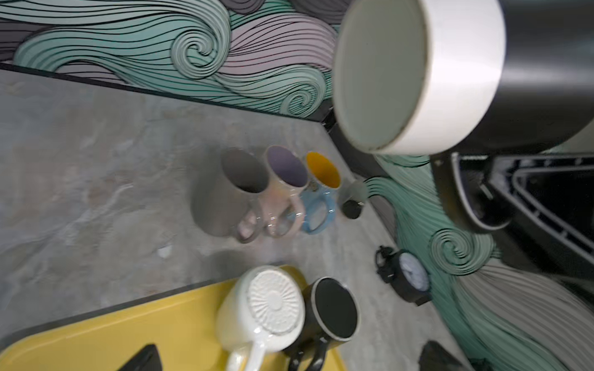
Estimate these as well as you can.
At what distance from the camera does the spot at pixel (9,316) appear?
10.3 in
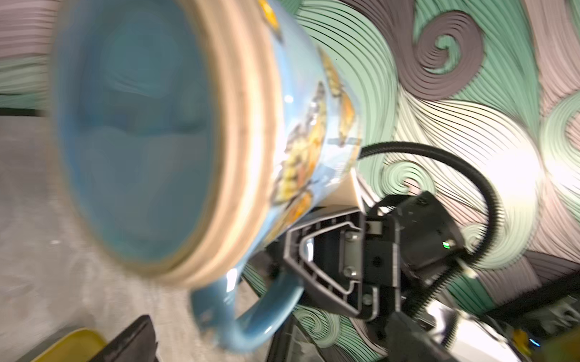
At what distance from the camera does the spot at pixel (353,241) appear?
6.5 in
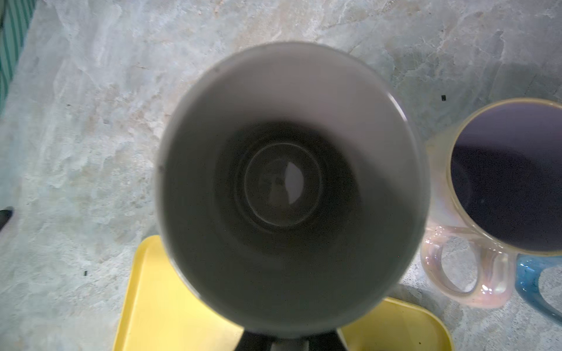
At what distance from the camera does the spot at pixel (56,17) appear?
15.0 in
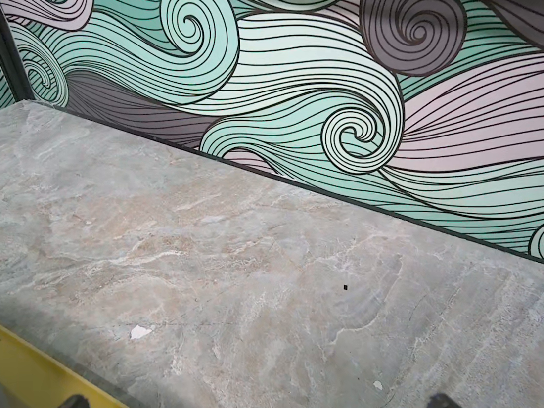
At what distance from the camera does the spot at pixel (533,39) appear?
15.4 in
